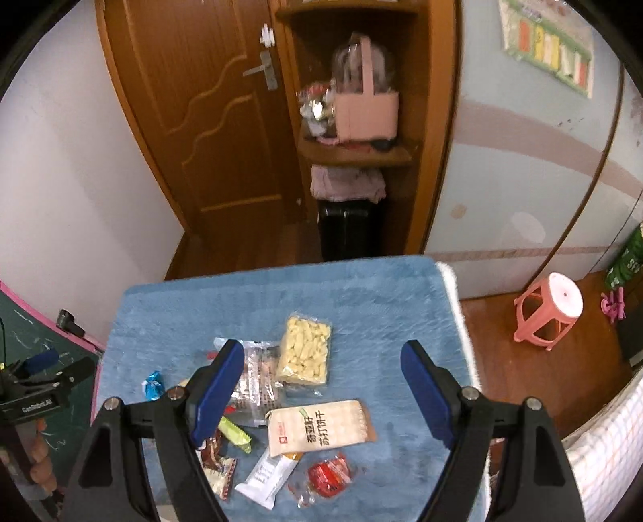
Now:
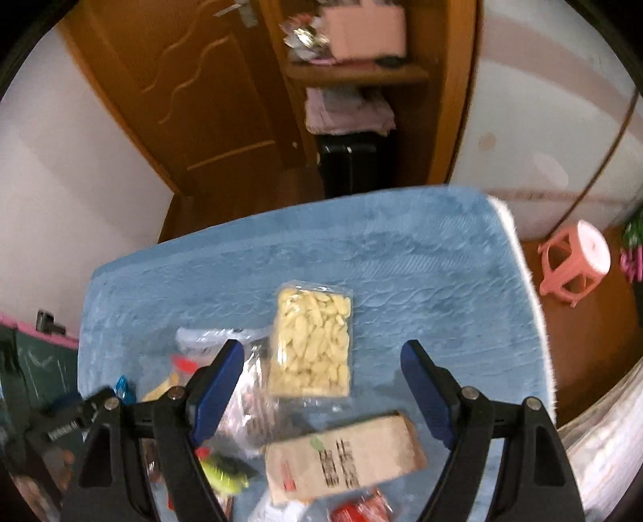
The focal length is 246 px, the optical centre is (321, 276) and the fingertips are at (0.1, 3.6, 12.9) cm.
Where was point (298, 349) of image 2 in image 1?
[297, 351]
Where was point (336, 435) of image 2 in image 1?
[316, 408]
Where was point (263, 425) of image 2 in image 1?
[270, 398]
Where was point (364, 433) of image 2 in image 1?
[334, 409]
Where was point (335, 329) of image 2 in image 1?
[319, 344]
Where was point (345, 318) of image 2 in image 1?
[326, 338]
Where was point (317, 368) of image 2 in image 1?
[307, 364]
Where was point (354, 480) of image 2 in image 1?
[326, 440]
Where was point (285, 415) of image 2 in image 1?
[285, 392]
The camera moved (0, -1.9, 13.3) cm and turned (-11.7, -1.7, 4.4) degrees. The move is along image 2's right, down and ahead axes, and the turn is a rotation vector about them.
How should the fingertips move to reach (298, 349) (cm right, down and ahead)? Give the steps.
Same point in image 1: (297, 351)
Lens distortion: small
With the camera's turn undone = (297, 351) rotated by (11.7, 1.7, -4.4) degrees = (309, 300)
Shift in y = 300 - 349 = -49 px
Pixels from centre = 300 - 276 = 24 px
Depth = (focal length * move down - pixels from centre * move ahead) / shift = (246 * (-1.9) - 24 * 13.3) / (-49) = (-467.4 - 319.2) / (-49) = -786.6 / (-49) = 16.1 cm
Right of the camera: about -1.5 cm
Down from the camera: about 4.9 cm
Offset = (right, down, depth) - fingertips = (-1.5, 4.9, 16.1) - (0.1, 3.6, 12.9) = (-1.6, 1.3, 3.2) cm
Would closing now pinch that exact spot? no
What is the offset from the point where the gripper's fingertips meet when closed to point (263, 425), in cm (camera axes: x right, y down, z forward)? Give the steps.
Same point in image 1: (270, 398)
Lens distortion: significant, but it mostly cancels in the depth
With the camera's turn undone = (270, 398) rotated by (11.7, 1.7, -4.4) degrees = (288, 343)
Shift in y = 343 - 425 = -82 px
Pixels from centre = 343 - 276 = 67 px
Depth = (focal length * move down - pixels from centre * move ahead) / shift = (246 * (-1.9) - 67 * 13.3) / (-82) = (-467.4 - 891.1) / (-82) = -1358.5 / (-82) = 16.6 cm
Right of the camera: about -4.6 cm
Down from the camera: about 11.9 cm
Offset = (right, down, depth) - fingertips = (-4.6, 11.9, 16.6) - (0.1, 3.6, 12.9) = (-4.7, 8.3, 3.7) cm
Would closing now pinch that exact spot? no
